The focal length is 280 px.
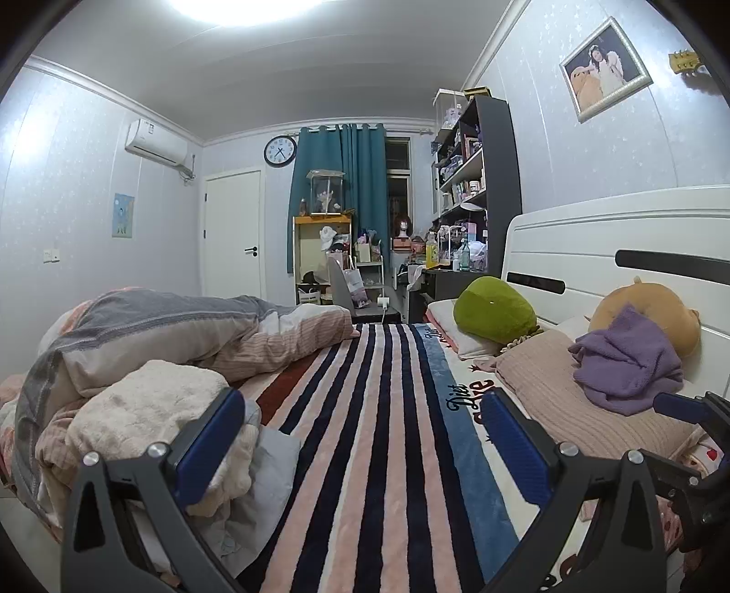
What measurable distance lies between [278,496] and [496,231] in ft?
5.500

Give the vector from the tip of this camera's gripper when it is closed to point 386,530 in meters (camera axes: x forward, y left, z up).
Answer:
(0.169, -0.033, -0.275)

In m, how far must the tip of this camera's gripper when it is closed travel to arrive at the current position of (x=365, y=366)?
0.842

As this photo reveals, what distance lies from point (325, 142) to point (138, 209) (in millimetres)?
2195

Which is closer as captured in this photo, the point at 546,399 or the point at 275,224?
the point at 546,399

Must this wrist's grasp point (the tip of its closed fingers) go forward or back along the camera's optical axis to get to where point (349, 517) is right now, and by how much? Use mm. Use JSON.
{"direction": "forward", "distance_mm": 195}

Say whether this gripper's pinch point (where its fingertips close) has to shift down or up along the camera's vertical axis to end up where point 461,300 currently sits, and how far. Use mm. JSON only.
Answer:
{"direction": "up", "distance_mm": 67}

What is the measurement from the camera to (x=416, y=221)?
3.052m

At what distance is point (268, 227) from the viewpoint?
10.176 feet

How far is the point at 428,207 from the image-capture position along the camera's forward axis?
300.7 cm

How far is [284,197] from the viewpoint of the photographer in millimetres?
3038

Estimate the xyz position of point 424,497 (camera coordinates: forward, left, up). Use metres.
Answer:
(0.364, -0.096, -0.300)

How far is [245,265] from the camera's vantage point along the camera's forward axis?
3179mm

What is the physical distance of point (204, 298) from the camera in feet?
2.307

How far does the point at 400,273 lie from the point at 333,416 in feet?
7.743

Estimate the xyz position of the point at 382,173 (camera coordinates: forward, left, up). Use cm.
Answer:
(286.0, -20.6, 150.7)

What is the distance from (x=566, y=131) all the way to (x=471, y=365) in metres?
1.230

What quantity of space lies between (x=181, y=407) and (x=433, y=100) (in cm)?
324.8

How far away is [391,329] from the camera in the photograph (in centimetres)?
141.0

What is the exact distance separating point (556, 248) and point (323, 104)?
277.7 cm

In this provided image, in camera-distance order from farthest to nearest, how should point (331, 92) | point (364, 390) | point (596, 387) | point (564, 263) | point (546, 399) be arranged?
point (331, 92), point (564, 263), point (364, 390), point (546, 399), point (596, 387)

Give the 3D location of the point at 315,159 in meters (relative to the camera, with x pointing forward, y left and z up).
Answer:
(2.850, 0.545, 1.705)

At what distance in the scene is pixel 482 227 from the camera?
6.805 feet

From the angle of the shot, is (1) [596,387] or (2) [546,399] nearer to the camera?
(1) [596,387]

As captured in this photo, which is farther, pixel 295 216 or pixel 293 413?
pixel 295 216

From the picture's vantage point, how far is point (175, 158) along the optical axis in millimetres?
2288

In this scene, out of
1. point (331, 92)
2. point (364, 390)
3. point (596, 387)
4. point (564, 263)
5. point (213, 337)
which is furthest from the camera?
point (331, 92)
